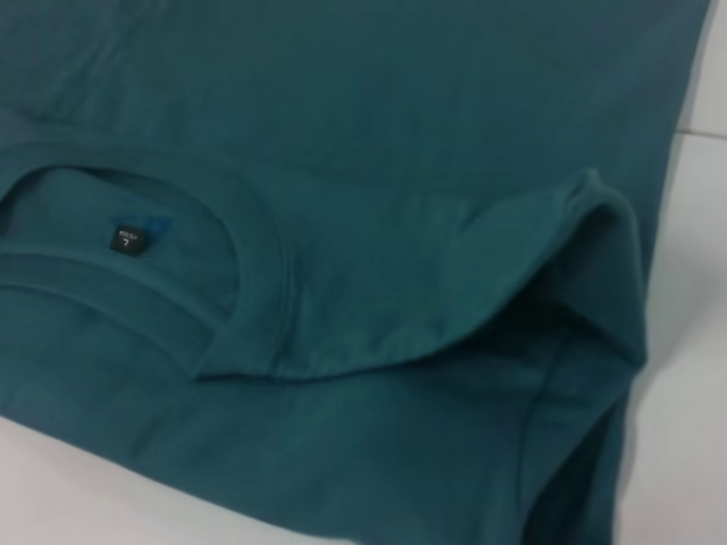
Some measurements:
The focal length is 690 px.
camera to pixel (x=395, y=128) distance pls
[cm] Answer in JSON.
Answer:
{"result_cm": 37.1}
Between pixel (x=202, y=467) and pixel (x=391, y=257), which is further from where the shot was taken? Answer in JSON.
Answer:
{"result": "pixel (x=391, y=257)"}
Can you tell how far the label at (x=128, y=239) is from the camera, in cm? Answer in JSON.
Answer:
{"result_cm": 36.1}
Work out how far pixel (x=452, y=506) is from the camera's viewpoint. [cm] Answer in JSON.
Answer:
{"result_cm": 25.1}
